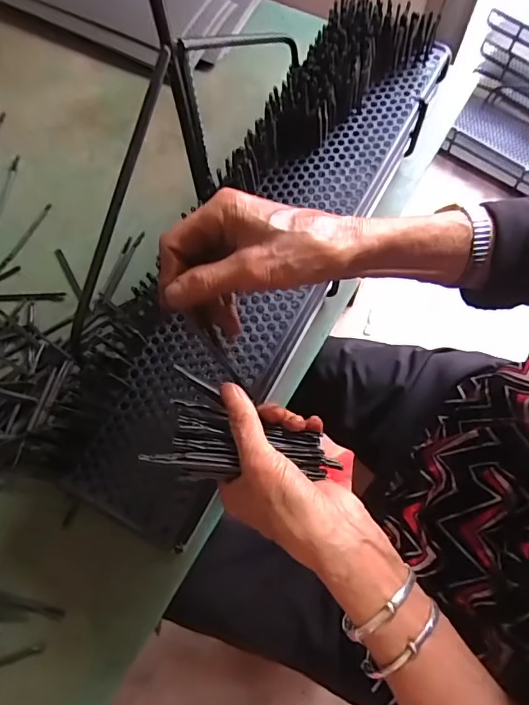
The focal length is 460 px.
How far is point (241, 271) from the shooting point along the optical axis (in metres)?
0.293

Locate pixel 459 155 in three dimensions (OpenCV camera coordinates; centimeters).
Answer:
(55.8, -55.9, 135.3)

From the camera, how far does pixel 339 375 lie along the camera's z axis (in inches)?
22.09

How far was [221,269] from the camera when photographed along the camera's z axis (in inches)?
11.73

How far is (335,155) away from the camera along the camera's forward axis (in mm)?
487

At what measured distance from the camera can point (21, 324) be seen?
0.513 m

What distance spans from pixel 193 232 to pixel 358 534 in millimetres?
216

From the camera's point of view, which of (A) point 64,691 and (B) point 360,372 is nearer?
(A) point 64,691

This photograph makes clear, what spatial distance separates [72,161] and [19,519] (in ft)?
1.424

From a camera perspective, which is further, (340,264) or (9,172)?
(9,172)

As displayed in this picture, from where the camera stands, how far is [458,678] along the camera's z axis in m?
0.253

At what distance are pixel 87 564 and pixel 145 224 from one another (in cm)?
37.8

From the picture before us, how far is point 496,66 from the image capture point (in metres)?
1.386

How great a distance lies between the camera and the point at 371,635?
0.258 metres

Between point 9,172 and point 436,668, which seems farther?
point 9,172

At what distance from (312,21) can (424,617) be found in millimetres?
789

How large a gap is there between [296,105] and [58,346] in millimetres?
349

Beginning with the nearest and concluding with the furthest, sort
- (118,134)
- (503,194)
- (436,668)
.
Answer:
(436,668), (118,134), (503,194)

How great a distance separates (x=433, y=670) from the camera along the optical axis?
251 millimetres

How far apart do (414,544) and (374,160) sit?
0.375m

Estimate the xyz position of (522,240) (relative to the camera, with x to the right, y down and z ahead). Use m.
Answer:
(0.193, -0.083, 0.351)

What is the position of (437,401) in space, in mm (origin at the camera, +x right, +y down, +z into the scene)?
(186, 53, 494)

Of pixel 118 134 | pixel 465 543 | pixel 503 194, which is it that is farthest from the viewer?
pixel 503 194
